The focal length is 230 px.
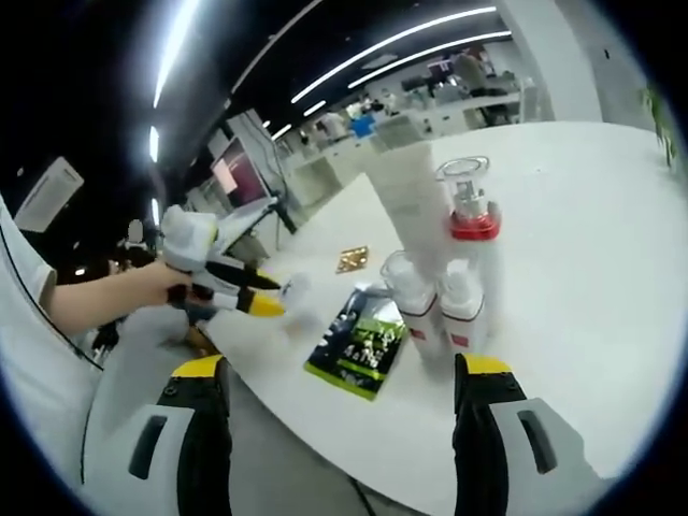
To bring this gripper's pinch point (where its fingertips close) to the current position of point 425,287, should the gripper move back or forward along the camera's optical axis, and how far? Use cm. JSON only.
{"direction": "forward", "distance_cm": 3.1}

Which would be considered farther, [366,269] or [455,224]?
[366,269]

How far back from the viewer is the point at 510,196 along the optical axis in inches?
13.20

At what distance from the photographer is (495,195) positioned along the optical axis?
362 mm

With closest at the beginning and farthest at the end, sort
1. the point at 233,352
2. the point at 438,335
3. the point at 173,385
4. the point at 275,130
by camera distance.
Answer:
the point at 173,385 → the point at 438,335 → the point at 233,352 → the point at 275,130

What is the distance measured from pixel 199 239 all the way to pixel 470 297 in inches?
11.41

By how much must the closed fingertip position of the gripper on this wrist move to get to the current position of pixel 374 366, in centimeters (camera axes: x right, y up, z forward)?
(2.7, -6.3, 10.3)

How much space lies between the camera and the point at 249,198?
0.746 m

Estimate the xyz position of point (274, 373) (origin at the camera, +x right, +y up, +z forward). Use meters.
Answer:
(-0.096, -0.168, 0.295)

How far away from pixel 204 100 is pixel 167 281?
0.537 m

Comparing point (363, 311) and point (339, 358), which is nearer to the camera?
point (339, 358)

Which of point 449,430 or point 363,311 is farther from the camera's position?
point 363,311

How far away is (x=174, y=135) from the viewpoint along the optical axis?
2.079 feet

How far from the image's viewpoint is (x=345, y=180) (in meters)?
2.985

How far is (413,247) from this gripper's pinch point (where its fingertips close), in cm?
10.4

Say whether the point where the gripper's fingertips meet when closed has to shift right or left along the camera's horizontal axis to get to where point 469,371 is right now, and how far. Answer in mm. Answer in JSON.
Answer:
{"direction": "right", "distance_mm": 47}

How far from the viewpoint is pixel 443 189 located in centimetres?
14.5

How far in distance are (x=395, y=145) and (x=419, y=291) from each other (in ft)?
6.907

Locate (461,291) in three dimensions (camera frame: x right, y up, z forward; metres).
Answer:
(0.078, -0.021, 0.130)

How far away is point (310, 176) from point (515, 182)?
337.9cm

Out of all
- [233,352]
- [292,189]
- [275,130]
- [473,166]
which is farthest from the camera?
[275,130]

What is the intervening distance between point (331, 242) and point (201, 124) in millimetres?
551

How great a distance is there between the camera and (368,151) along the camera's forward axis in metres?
2.456

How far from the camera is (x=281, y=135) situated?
169.89 inches

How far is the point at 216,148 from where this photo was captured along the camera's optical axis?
367.4 centimetres

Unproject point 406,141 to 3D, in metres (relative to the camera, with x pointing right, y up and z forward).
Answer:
(0.605, 1.066, 1.809)

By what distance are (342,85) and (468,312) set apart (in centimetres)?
520.7
